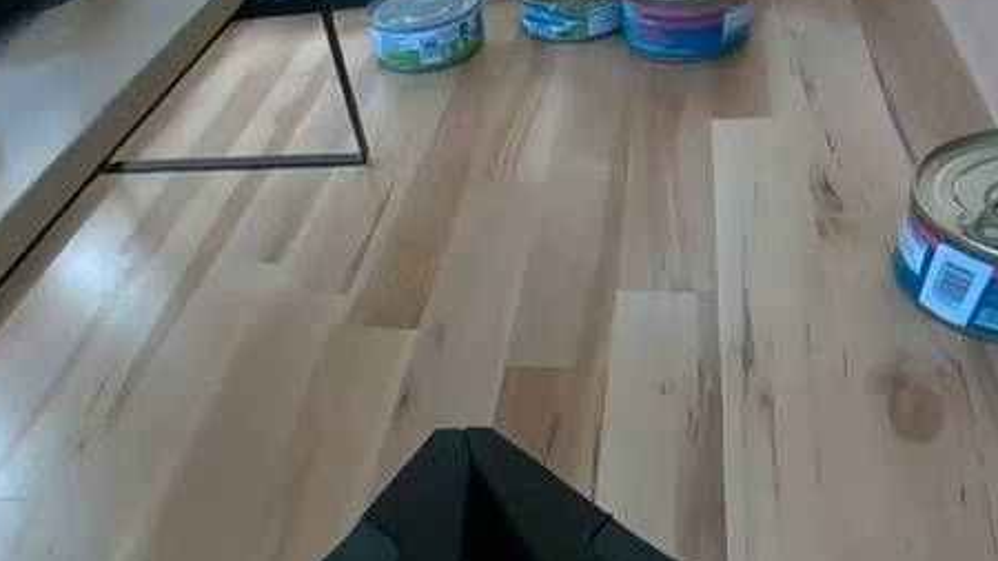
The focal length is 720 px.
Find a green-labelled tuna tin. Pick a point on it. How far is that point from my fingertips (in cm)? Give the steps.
Where the fingertips would meet: at (471, 464), depth ≈ 11.0 cm
Green-labelled tuna tin: at (426, 14), depth ≈ 50.9 cm
Ahead = object depth - fingertip depth = 50.9 - 11.0 = 39.9 cm
Right of the fingertips ≈ 0.6 cm
Down from the fingertips ≈ -25.0 cm
Total distance = √(ahead² + right² + down²) = √(39.9² + 0.6² + (-25.0)²) = 47.1 cm
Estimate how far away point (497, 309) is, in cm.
34.0
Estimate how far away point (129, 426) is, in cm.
33.5
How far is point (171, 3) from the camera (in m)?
0.295
